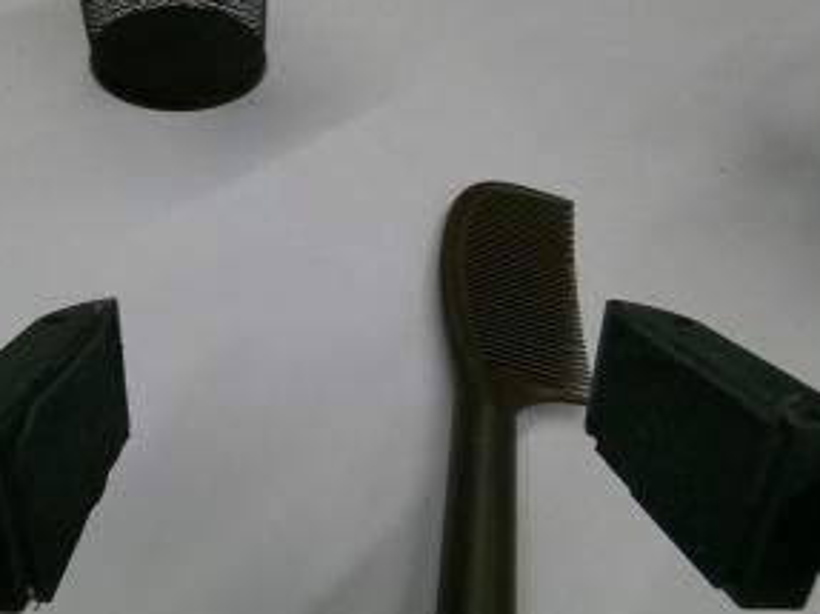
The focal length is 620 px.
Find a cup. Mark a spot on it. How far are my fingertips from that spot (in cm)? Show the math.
Where the fingertips would meet: pixel (375, 348), depth: about 11.2 cm
Cup: pixel (175, 44), depth: about 25.3 cm
Forward = object depth - fingertip depth = 25.3 - 11.2 = 14.1 cm
Right of the fingertips: about -6.9 cm
Down from the fingertips: about -12.2 cm
Straight-line distance = sqrt(forward^2 + right^2 + down^2) = sqrt(14.1^2 + (-6.9)^2 + (-12.2)^2) = 19.9 cm
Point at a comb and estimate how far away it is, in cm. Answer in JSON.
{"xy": [507, 281], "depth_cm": 22.1}
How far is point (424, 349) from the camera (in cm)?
20.9
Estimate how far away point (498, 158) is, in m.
0.275
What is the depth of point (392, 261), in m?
0.231
